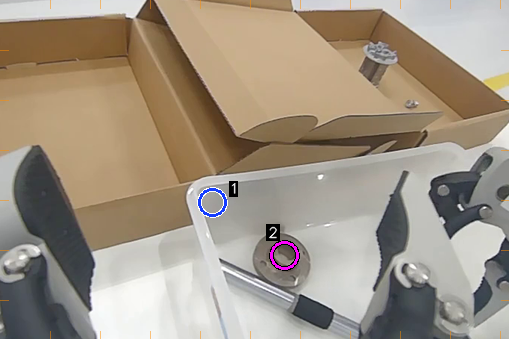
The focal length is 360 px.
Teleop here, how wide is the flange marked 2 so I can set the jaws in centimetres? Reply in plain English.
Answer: Roughly 5.7 centimetres.
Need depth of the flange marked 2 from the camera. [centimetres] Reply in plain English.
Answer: I'd estimate 34.7 centimetres.
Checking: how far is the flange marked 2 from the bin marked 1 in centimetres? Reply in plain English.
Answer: roughly 10.1 centimetres
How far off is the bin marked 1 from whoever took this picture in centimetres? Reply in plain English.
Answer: About 30.5 centimetres.
